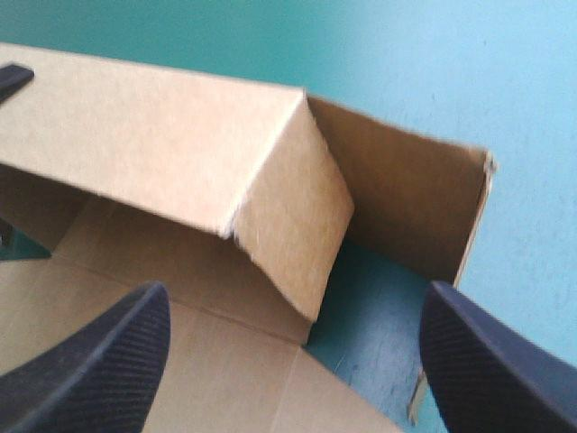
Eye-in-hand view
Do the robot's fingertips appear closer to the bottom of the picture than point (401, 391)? No.
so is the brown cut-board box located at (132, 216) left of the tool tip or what yes
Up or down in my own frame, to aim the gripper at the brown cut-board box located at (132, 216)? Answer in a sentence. For pointing at the brown cut-board box located at (132, 216), the required vertical shift in the gripper's own frame is down.
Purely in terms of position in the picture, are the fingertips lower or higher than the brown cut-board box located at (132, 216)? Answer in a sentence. The fingertips are lower in the picture.
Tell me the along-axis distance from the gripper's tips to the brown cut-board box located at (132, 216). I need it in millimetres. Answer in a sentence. Depth-wise, along the approach, the brown cut-board box located at (132, 216) lies in front of the fingers by 315 millimetres.
